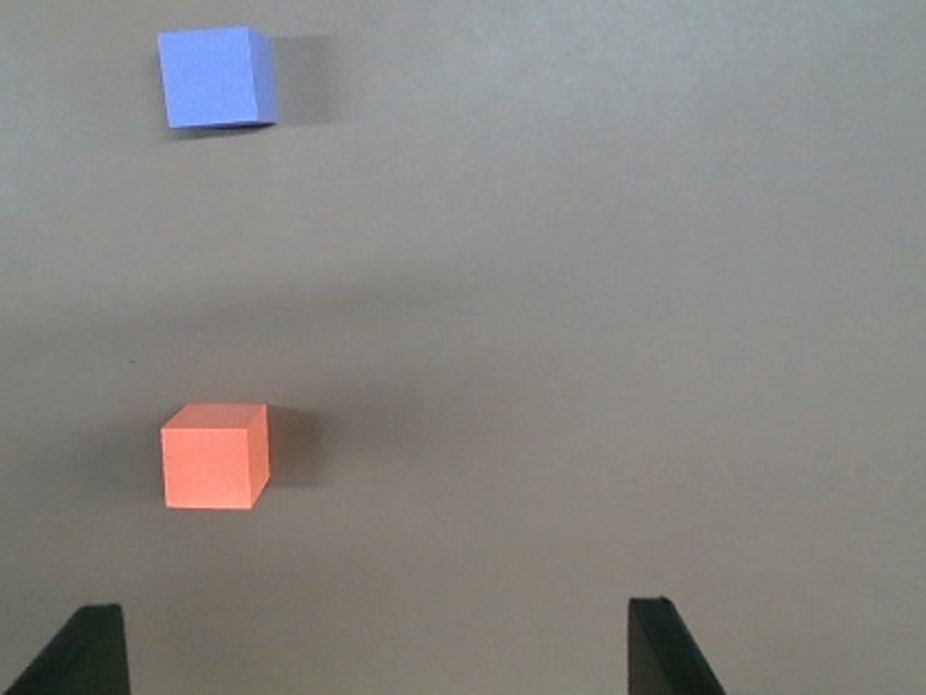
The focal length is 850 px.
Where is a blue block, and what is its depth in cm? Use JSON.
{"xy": [216, 71], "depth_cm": 55.2}
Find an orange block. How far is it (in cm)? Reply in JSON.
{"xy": [212, 443], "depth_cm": 59.9}
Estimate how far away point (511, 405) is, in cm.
64.5
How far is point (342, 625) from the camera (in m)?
0.685
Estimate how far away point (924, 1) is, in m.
0.577
